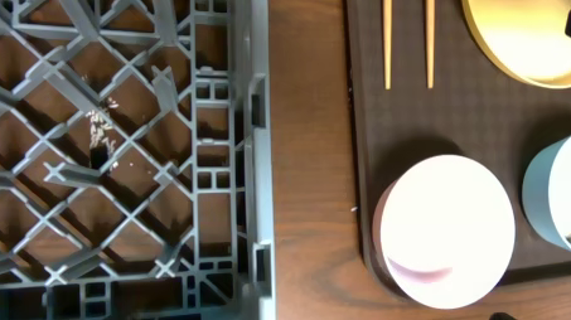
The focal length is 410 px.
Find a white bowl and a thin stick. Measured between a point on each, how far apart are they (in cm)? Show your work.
White bowl: pixel (444, 222), depth ≈ 36.3 cm
Thin stick: pixel (388, 23), depth ≈ 35.7 cm
Gap across the image ≈ 18.2 cm
Depth gap = 36.3 − 35.7 = 0.6 cm
Distance = √(gap across the image² + depth gap²) = √(18.2² + 0.6²) = 18.2 cm
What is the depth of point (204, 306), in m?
0.30
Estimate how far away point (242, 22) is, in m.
0.26
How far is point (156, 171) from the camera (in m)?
0.31
